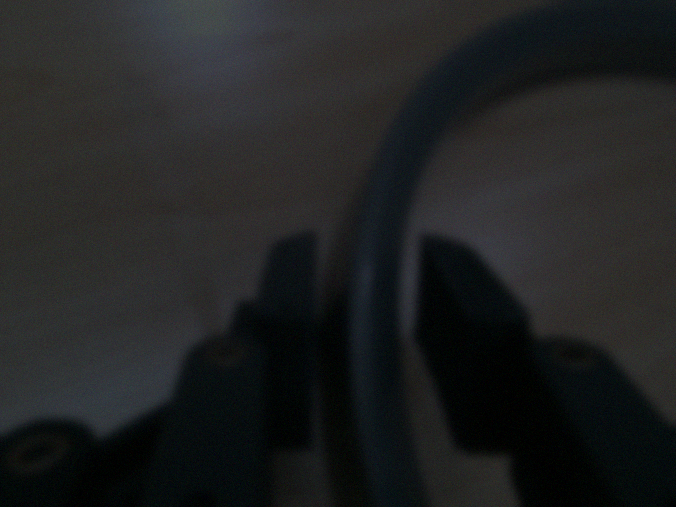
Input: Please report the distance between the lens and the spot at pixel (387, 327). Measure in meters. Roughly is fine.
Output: 0.09
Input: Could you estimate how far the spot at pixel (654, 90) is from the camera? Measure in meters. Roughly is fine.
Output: 0.18
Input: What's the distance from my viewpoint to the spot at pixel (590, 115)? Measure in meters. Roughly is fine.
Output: 0.17
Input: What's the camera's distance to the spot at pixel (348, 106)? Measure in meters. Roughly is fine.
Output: 0.15
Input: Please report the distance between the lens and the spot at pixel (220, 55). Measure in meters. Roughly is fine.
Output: 0.15
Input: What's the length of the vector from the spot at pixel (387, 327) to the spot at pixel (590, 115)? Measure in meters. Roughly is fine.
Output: 0.12
